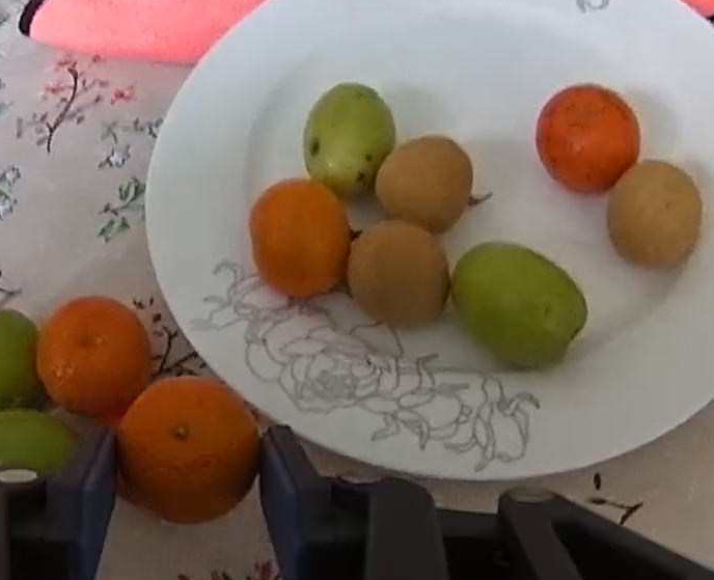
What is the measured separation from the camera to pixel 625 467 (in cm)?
18.9

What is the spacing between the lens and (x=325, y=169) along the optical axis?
22.3 cm

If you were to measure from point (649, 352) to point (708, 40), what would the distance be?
0.12 metres

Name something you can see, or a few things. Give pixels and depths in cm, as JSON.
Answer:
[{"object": "white plate", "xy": [660, 61], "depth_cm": 24.6}]

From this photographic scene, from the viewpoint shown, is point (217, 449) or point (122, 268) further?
point (122, 268)

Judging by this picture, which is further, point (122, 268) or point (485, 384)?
point (122, 268)

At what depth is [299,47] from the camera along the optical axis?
27.1cm

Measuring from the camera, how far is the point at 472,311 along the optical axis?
7.71 inches

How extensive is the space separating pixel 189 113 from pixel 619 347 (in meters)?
0.16

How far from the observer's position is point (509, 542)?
0.285 ft

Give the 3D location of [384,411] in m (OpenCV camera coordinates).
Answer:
(0.007, 0.030, 0.194)

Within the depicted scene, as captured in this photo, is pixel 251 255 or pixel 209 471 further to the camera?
pixel 251 255

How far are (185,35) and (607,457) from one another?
0.22 metres

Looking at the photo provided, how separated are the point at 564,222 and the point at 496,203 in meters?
0.02

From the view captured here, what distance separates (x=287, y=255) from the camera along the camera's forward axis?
0.676 ft

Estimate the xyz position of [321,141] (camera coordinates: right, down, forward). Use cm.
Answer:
(-1.0, -4.3, 22.3)

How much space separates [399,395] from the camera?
19.7cm

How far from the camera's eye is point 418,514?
90mm
